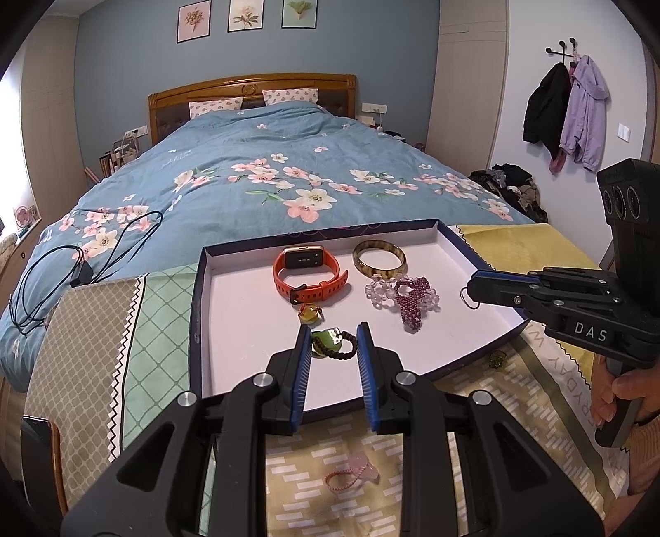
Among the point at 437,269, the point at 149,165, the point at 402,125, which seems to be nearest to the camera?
the point at 437,269

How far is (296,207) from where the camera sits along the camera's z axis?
0.501 metres

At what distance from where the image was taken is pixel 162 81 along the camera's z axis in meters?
1.351

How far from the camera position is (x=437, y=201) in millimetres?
655

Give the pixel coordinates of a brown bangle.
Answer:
[380,258]

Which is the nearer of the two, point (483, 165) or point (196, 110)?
point (196, 110)

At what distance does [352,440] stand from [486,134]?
88.19 inches

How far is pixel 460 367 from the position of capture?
17.9 cm

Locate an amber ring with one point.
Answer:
(310, 313)

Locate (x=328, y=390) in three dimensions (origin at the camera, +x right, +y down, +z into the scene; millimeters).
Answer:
(-3, 91, 172)

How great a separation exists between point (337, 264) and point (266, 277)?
0.076 metres

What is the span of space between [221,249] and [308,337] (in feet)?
0.606

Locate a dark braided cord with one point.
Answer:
[332,343]

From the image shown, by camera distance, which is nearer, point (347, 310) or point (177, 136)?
point (347, 310)

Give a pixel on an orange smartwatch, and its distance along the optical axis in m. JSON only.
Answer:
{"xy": [307, 275], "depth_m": 0.266}

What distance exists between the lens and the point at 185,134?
1287 mm

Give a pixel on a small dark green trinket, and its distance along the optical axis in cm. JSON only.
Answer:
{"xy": [497, 358], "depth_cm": 18.6}

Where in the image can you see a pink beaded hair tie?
(351, 475)

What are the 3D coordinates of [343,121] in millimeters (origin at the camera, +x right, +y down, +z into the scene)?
(80, -1078, 1676)

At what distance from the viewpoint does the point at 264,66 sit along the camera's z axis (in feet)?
5.176

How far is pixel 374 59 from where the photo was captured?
1727 mm

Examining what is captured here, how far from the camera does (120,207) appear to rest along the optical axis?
0.626 m

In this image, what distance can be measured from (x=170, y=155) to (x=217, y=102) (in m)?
0.935
